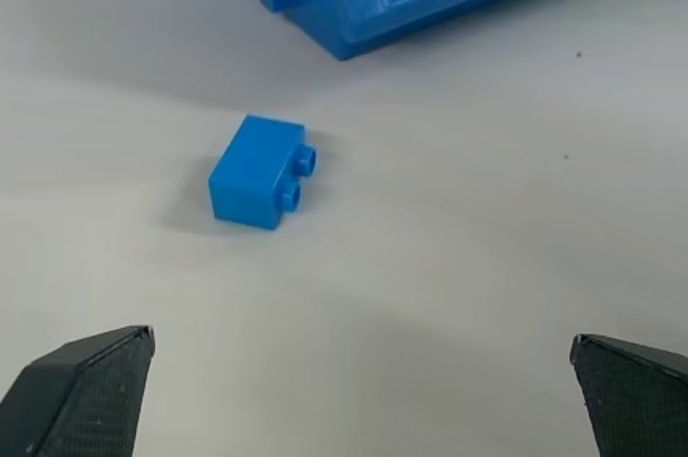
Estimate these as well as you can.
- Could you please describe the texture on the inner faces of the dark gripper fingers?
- Fine, grid-like ridges
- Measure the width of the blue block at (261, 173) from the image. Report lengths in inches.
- 1.0 inches
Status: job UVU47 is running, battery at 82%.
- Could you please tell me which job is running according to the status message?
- The running job is UVU47.
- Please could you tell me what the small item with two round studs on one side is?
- It is a blue plastic toy building brick.
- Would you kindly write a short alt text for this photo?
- A blue toy brick lies on its side on a pale surface between two dark gripper fingers, with another blue plastic object at the top edge.
